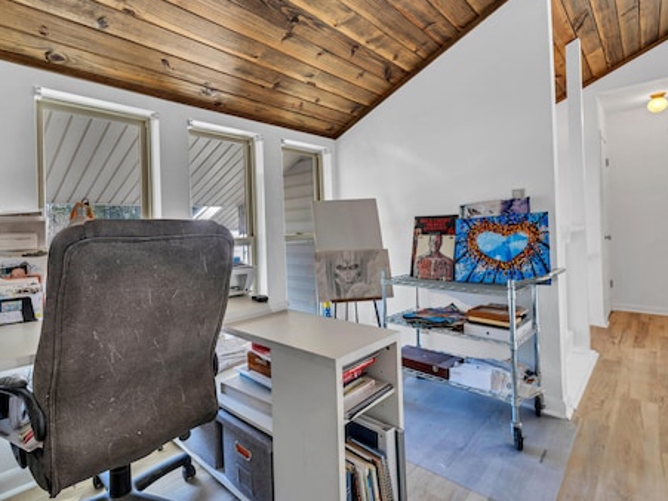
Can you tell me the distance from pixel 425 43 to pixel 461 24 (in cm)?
24

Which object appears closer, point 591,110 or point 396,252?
point 396,252

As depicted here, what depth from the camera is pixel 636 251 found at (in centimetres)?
476

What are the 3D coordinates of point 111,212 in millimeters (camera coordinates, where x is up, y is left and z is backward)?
(228, 1327, -2101)

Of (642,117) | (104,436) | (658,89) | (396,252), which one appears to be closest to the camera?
(104,436)

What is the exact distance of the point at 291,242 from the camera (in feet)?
11.0

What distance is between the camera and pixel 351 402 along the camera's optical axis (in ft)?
4.35

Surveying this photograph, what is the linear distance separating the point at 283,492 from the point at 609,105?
5.03m

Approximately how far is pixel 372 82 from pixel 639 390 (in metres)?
2.75

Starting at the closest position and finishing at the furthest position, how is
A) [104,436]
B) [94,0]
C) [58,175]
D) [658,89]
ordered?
[104,436]
[94,0]
[58,175]
[658,89]

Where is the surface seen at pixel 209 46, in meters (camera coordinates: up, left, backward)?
(1.13, 0.69, -1.94)

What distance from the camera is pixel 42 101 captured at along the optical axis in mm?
1756

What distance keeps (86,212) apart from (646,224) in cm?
561

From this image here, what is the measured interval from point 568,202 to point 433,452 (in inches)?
89.1

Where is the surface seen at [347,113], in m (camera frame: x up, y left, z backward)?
(1.18, -0.10, -3.14)

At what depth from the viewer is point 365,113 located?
3208 millimetres

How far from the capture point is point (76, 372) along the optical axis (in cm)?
94

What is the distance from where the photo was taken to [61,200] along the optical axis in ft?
6.31

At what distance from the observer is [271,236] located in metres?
2.97

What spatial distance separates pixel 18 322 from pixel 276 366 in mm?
1124

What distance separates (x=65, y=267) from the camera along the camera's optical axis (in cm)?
84

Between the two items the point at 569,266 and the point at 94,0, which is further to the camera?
the point at 569,266
